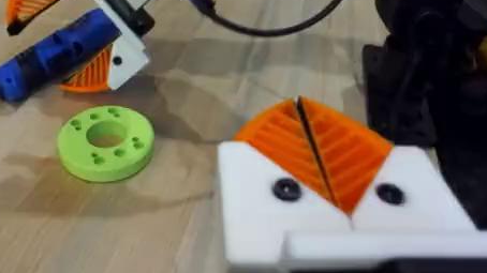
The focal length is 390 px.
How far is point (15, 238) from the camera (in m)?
0.299
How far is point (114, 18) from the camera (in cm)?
38.8
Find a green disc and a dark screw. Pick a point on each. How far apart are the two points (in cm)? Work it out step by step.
Green disc: pixel (106, 134), depth ≈ 38.8 cm
Dark screw: pixel (285, 194), depth ≈ 11.3 cm
Difference in the image plane ≈ 12.0 cm
Depth difference = 38.8 - 11.3 = 27.5 cm
Distance = √(difference in the image plane² + depth difference²) = √(12.0² + 27.5²) = 30.0 cm
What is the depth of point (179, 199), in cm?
34.0
